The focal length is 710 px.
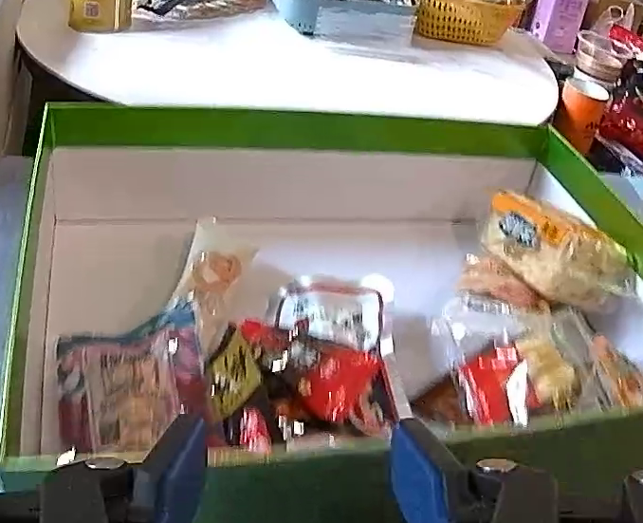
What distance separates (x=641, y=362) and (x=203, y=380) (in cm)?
19.0

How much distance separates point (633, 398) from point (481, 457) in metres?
0.095

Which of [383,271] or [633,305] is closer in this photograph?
[633,305]

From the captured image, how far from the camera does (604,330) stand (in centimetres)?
33.1

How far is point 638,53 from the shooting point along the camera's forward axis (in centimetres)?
100.2

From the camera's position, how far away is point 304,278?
32.5 cm

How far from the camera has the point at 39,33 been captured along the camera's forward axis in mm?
817

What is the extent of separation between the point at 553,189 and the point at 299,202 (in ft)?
0.477

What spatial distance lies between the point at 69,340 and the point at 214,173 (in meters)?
0.124

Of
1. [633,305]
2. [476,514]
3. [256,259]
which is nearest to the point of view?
[476,514]

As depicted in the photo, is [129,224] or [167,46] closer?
[129,224]

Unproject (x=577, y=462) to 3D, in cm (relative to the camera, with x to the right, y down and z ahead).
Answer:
(8.7, 6.7, 22.3)

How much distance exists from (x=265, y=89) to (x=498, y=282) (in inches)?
19.00

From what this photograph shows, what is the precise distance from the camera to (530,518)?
0.277 feet

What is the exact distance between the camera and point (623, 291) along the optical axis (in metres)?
0.320

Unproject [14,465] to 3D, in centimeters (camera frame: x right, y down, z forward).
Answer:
(-7.7, 5.2, 16.3)

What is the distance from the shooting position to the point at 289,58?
837 mm

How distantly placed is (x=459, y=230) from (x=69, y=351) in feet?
0.788

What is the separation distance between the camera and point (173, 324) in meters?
0.272

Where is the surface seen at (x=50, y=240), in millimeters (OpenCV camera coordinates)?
(-126, -10, 315)

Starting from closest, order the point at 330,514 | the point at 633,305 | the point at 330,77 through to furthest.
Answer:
1. the point at 330,514
2. the point at 633,305
3. the point at 330,77

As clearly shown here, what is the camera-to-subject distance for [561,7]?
2352 mm

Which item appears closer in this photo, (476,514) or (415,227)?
(476,514)
